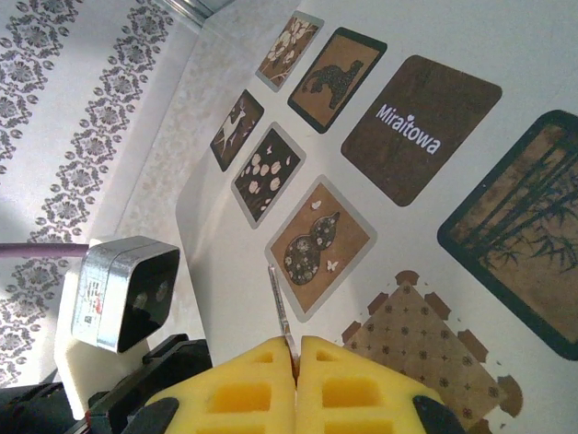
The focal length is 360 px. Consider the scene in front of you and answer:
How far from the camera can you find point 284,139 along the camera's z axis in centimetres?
15.7

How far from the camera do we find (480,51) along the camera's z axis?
9.9cm

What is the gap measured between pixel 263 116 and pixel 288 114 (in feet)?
0.067

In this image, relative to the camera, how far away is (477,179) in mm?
87

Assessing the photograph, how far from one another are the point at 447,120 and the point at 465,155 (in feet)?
0.040

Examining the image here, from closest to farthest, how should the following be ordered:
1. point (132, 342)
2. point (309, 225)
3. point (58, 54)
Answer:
point (309, 225) < point (132, 342) < point (58, 54)

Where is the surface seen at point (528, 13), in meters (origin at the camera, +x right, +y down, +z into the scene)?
(0.061, -0.052, 0.092)

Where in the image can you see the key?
(279, 306)

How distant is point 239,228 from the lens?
0.163 meters

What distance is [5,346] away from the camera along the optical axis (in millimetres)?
599

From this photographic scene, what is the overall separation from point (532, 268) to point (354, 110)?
0.079 m

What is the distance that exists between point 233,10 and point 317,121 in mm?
486

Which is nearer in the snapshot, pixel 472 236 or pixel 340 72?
pixel 472 236

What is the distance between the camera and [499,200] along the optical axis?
82mm

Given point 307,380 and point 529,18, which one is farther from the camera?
point 529,18

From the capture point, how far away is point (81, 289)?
0.148 m

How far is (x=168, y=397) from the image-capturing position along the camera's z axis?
0.064m

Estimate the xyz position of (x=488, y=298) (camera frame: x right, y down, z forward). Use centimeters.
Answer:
(4.2, 1.7, 7.6)
